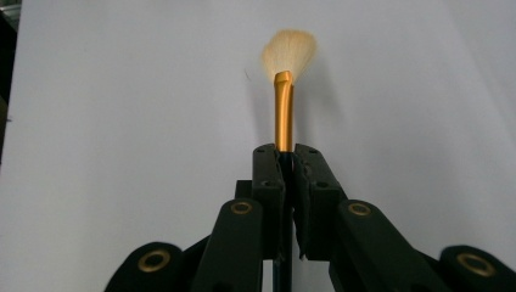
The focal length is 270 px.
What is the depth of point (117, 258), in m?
0.120
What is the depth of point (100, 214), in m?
0.127
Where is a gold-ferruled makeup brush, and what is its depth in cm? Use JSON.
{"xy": [289, 51], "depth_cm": 8.9}
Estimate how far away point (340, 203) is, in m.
0.070
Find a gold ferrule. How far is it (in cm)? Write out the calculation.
Position in the image: (284, 86)
Edges: (283, 72), (283, 151)
Span in pixels = 151 - 72 = 79 px
Real span ≈ 2.7 cm
Depth = focal length * real span / span in pixels = 270 * 2.7 / 79 = 9.2 cm
